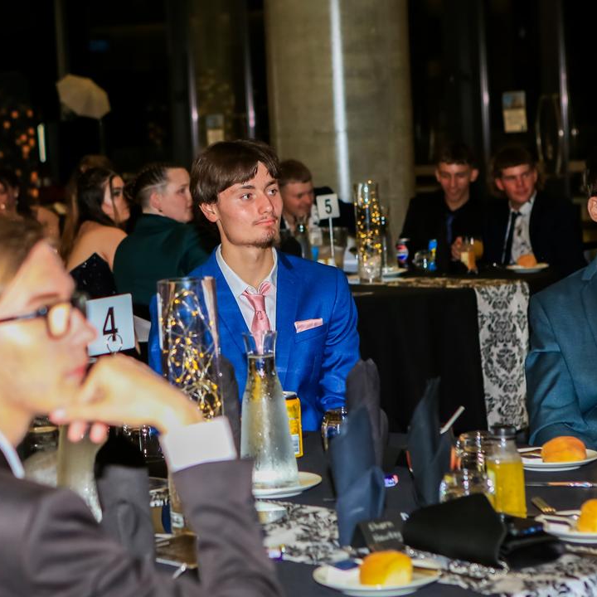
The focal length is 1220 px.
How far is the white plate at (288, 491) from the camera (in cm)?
233.4
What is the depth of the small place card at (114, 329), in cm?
324.6
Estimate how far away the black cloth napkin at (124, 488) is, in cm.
185.7
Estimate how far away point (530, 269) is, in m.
6.449
